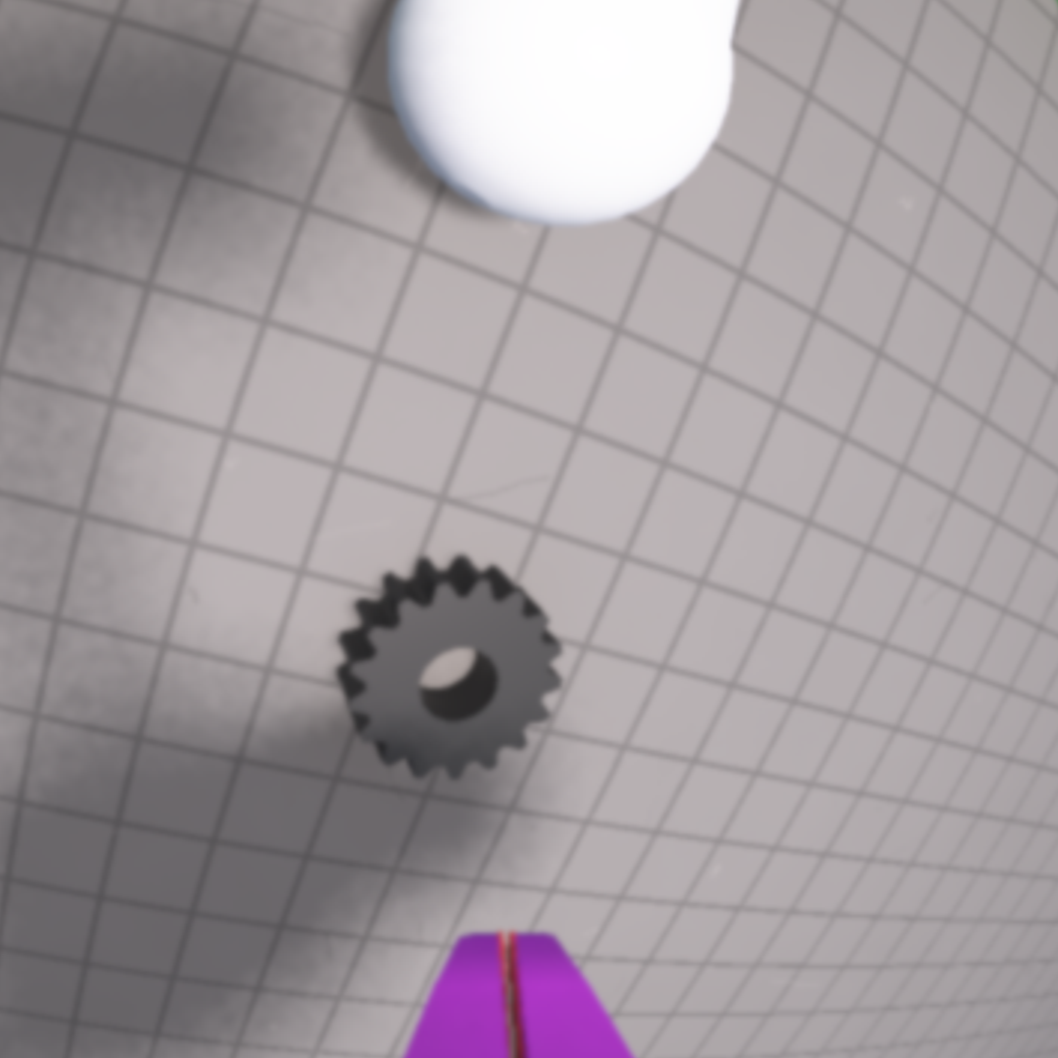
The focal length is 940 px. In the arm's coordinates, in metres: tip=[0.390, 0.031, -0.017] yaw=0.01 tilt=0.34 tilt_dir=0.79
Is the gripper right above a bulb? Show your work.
Bulb: pixel (575, 49)
Spot straight below the gripper: (402, 724)
Error right in the picture ≈ 0.013 m
Error up in the picture ≈ 0.101 m
Picture right, in the arm's axes = (cos(yaw), sin(yaw)) = (cos(0.01), sin(0.01)) = (1.000, 0.010)
Picture up, in the arm's axes = (-sin(yaw), cos(yaw)) = (-0.010, 1.000)
Move = error right · picture right + error up · picture up = 0.013 · (1.000, 0.010) + 0.101 · (-0.010, 1.000) = (0.012, 0.101) m
Goal = tip + move = (0.390, 0.031) + (0.012, 0.101) = (0.402, 0.132) m
Length of the move = √(0.012² + 0.101²) = 0.102 m
Lined up (within 0.02 m)? 0.102 ≥ 0.02, so no
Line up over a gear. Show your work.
Gear: pixel (464, 703)
Spot straight below the gripper: (402, 724)
Error right in the picture ≈ 0.013 m
Error up in the picture ≈ -0.001 m
Picture right, in the arm's axes = (cos(yaw), sin(yaw)) = (cos(0.01), sin(0.01)) = (1.000, 0.010)
Picture up, in the arm's axes = (-sin(yaw), cos(yaw)) = (-0.010, 1.000)
Move = error right · picture right + error up · picture up = 0.013 · (1.000, 0.010) + (-0.001) · (-0.010, 1.000) = (0.013, -0.001) m
Goal = tip + move = (0.390, 0.031) + (0.013, -0.001) = (0.403, 0.030) m
Length of the move = √(0.013² + (-0.001)²) = 0.013 m
Lined up already (within 0.02 m)? 0.013 < 0.02, so yes
